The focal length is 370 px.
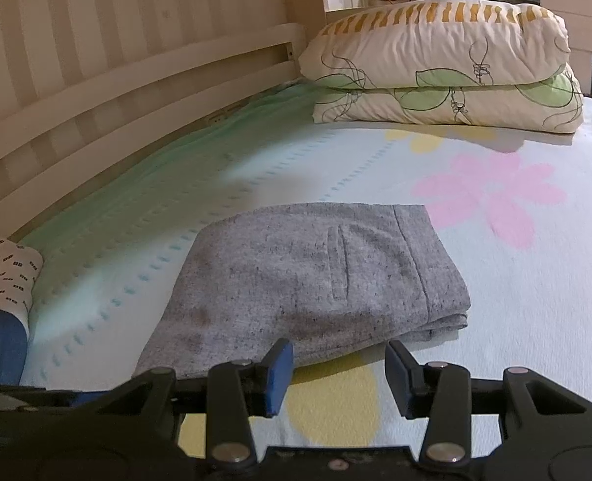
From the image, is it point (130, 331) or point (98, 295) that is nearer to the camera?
point (130, 331)

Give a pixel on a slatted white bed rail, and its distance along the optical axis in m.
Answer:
(103, 82), 0.734 m

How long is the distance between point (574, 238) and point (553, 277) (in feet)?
0.303

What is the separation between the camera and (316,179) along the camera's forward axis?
0.659 metres

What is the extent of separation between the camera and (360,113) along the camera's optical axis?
34.22 inches

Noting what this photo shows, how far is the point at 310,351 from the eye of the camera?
0.336 m

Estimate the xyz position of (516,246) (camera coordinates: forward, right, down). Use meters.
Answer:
(0.412, 0.282, 0.004)

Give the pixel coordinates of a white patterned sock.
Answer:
[5, 265]

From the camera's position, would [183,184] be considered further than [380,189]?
Yes

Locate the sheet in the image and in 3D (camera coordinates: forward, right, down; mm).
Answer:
(576, 280), at (341, 331, 43)

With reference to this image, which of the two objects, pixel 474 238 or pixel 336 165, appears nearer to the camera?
pixel 474 238

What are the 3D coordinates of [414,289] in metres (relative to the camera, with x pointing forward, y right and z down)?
(0.360, 0.122, 0.050)

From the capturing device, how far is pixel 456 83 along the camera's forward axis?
692 mm

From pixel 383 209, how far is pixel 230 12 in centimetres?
98.6

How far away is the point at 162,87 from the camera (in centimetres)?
87.4

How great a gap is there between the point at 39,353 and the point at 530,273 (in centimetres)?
68.1

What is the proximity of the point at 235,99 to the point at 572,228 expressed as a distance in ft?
3.040

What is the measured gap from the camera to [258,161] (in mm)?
784

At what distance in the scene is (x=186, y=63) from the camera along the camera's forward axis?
880mm

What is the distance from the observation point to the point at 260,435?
0.987 ft
